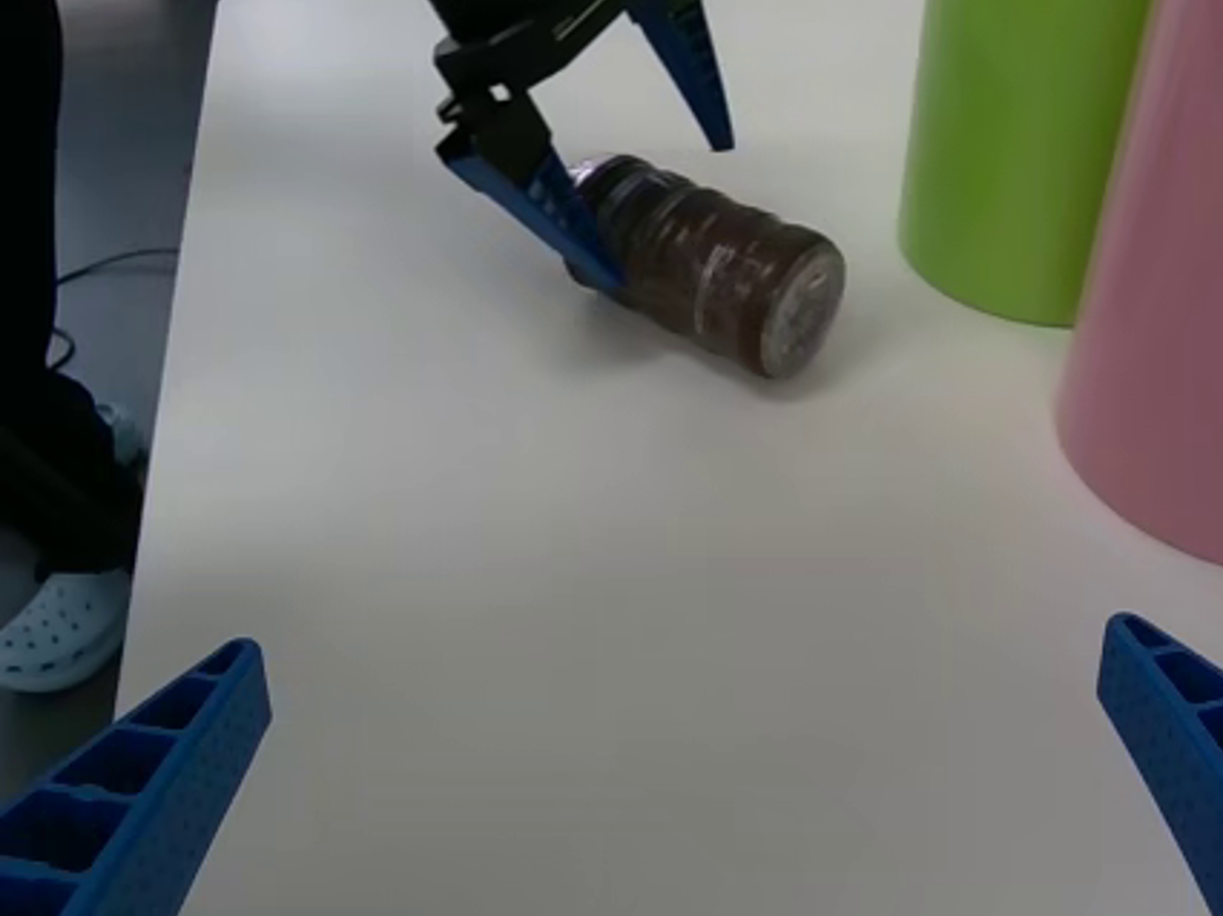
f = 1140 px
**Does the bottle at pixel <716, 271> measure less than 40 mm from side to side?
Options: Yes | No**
No

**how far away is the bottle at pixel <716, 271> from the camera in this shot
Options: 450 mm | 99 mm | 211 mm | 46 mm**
450 mm

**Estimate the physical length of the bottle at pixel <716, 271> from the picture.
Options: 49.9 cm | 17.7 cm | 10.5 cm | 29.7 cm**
10.5 cm

